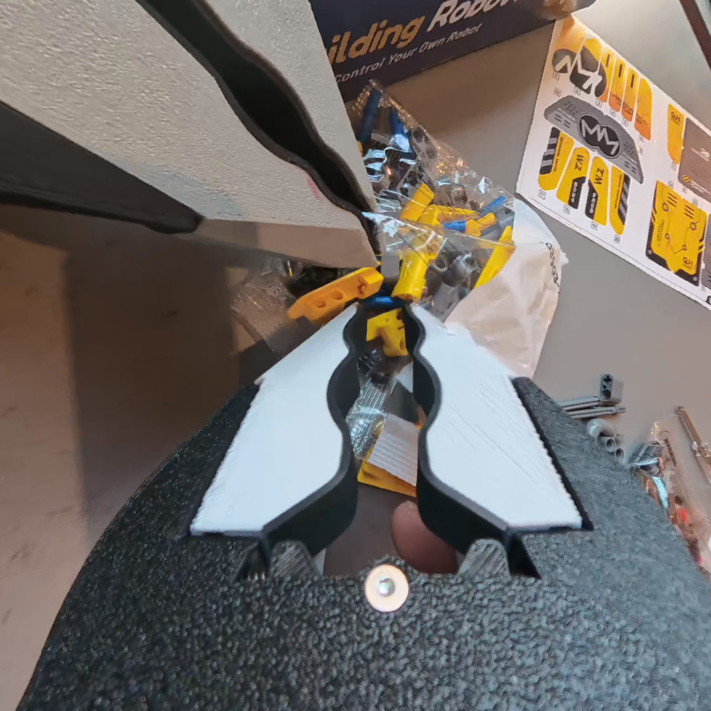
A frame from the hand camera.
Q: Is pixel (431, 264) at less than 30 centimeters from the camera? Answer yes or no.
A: yes
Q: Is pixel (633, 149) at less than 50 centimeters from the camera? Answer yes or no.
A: yes
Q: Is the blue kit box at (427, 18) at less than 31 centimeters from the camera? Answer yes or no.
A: yes
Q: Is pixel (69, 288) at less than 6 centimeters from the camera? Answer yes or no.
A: no
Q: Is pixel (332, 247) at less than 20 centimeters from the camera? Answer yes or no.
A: yes
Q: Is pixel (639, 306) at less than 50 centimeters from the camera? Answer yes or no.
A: yes
